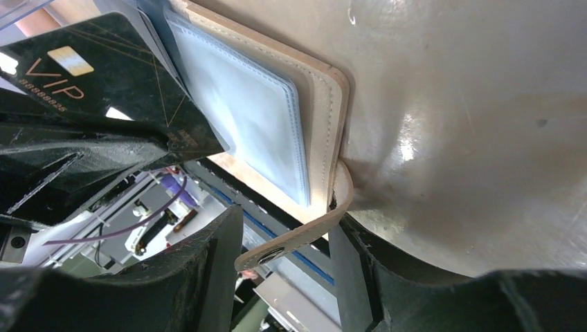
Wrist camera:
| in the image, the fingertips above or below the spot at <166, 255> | Above |
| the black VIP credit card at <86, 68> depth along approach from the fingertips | 15 millimeters |
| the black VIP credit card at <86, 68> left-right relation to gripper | Left |
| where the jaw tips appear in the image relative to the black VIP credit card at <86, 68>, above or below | Below |
